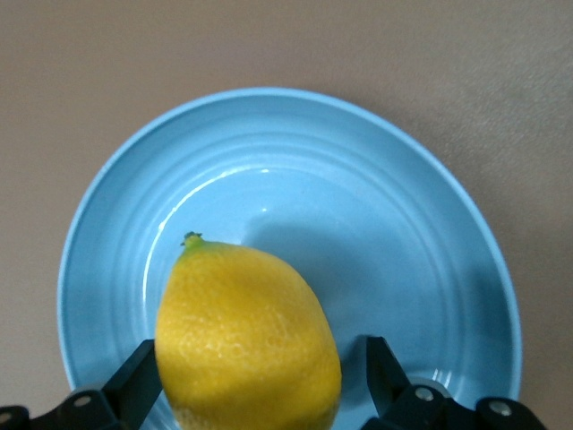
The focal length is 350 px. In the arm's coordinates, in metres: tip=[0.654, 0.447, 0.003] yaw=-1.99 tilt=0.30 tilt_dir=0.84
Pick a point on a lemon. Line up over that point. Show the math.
Lemon: at (246, 340)
Where the gripper would land: (265, 342)
Offset right in the image ~ 0.014 m (as if seen from straight overhead; perspective puts the point's pixel left of the landing spot)
Offset up in the image ~ 0.024 m
Image right, in the arm's axes = (cos(yaw), sin(yaw)) = (cos(-1.99), sin(-1.99)) = (-0.407, -0.913)
Image up, in the arm's axes = (-sin(yaw), cos(yaw)) = (0.913, -0.407)
Move = offset right * image right + offset up * image up = 0.014 * (-0.407, -0.913) + 0.024 * (0.913, -0.407) = (0.016, -0.023) m
New position = tip + move = (0.654, 0.447) + (0.016, -0.023) = (0.670, 0.424) m
Distance to move = sqrt(0.016**2 + (-0.023)**2) = 0.028 m
Already lined up (within 0.02 m)? 0.028 >= 0.02, so no
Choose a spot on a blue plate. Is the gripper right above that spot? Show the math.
Blue plate: at (376, 225)
Where the gripper would land: (265, 342)
Offset right in the image ~ 0.051 m
Offset up in the image ~ 0.055 m
Image right, in the arm's axes = (cos(yaw), sin(yaw)) = (cos(-1.99), sin(-1.99)) = (-0.407, -0.913)
Image up, in the arm's axes = (-sin(yaw), cos(yaw)) = (0.913, -0.407)
Move = offset right * image right + offset up * image up = 0.051 * (-0.407, -0.913) + 0.055 * (0.913, -0.407) = (0.029, -0.069) m
New position = tip + move = (0.654, 0.447) + (0.029, -0.069) = (0.683, 0.378) m
Distance to move = sqrt(0.029**2 + (-0.069)**2) = 0.075 m
Lined up (within 0.02 m)? 0.075 >= 0.02, so no
